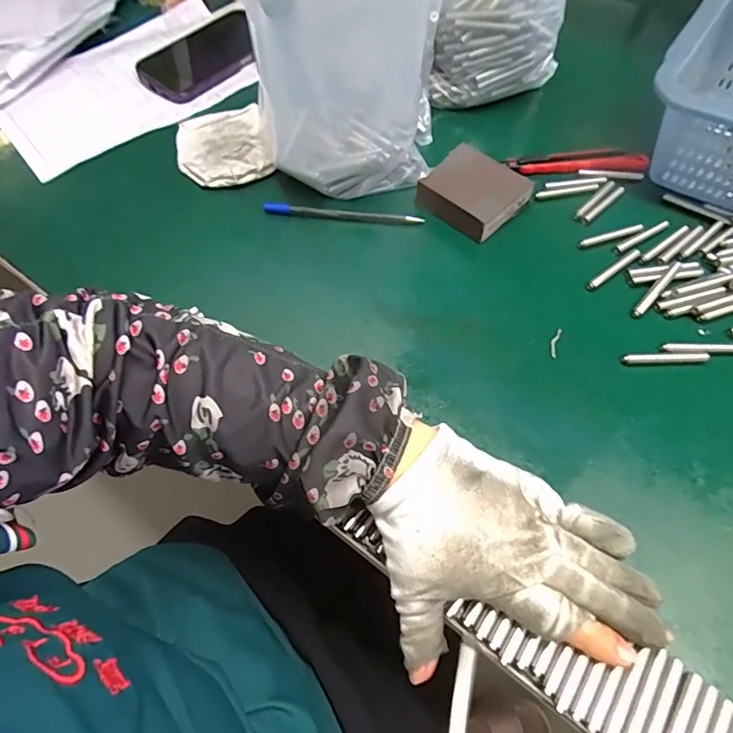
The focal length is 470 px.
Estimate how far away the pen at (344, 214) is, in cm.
42.0
